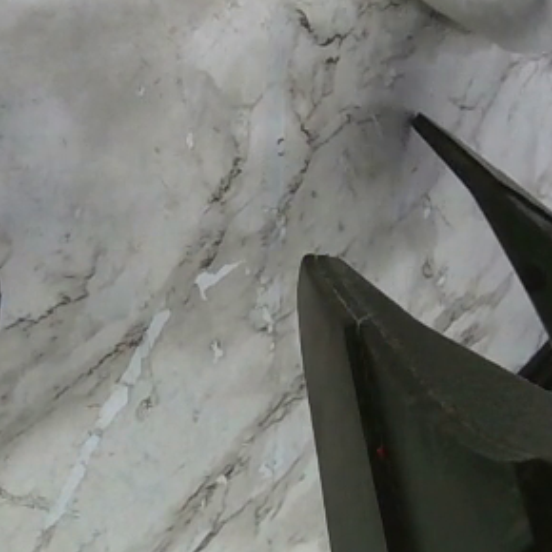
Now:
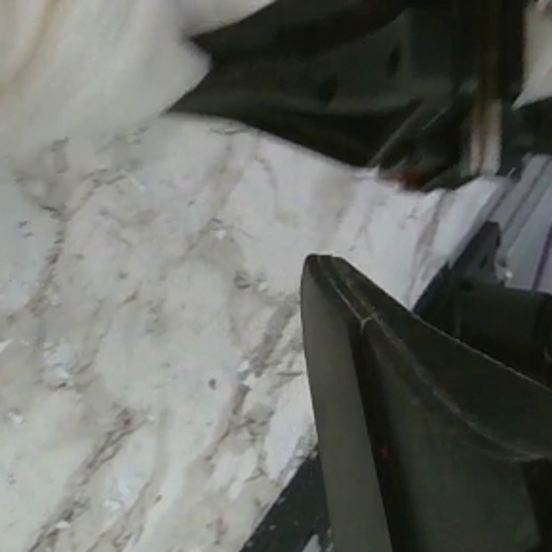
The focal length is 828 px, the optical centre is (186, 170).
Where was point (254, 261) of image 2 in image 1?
[442, 252]
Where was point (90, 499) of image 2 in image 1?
[250, 459]
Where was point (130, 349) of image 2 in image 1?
hidden
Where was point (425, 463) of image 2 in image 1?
on the gripper
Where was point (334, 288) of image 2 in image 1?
on the gripper
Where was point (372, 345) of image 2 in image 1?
on the gripper
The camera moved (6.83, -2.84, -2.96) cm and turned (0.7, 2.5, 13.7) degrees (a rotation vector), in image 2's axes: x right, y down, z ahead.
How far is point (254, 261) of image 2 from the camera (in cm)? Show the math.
Match in image 1: (442, 252)
Lens distortion: small
With the camera's turn undone = (442, 252) rotated by (-0.7, -2.5, -13.7) degrees = (417, 203)
Shift in x = 417 − 254 = 163 px
Pixels from centre = 417 − 186 = 231 px
Depth = (focal length × move right − pixels from centre × move ahead) / shift = (828 × 6.83 − 231 × (-2.96)) / 163 = (5655.24 − (-683.76)) / 163 = 6339 / 163 = 38.9 cm
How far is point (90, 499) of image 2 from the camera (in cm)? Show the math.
Match in image 1: (250, 459)
Lens distortion: small
With the camera's turn undone = (250, 459) rotated by (-0.7, -2.5, -13.7) degrees = (282, 450)
Shift in x = 282 − 90 = 192 px
Pixels from centre = 282 − 186 = 96 px
Depth = (focal length × move right − pixels from centre × move ahead) / shift = (828 × 6.83 − 96 × (-2.96)) / 192 = (5655.24 − (-284.16)) / 192 = 5939.4 / 192 = 30.9 cm
